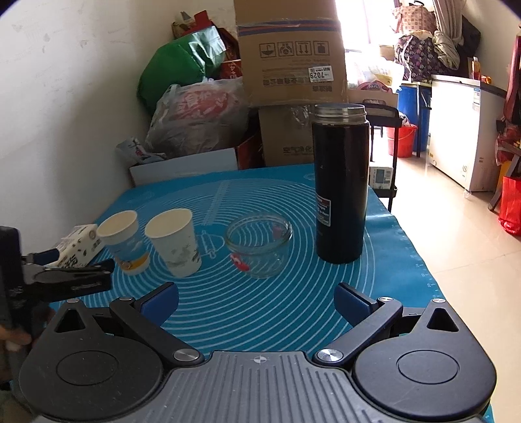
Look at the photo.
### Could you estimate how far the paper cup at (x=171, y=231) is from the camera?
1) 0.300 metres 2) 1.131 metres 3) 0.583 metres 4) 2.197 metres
1

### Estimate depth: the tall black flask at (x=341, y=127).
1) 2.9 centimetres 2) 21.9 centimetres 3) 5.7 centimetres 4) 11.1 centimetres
2

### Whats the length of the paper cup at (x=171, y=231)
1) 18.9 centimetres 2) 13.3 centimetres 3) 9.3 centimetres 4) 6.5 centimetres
3

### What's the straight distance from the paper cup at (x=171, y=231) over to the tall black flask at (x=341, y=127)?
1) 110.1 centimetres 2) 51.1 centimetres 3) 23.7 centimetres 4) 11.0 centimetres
3

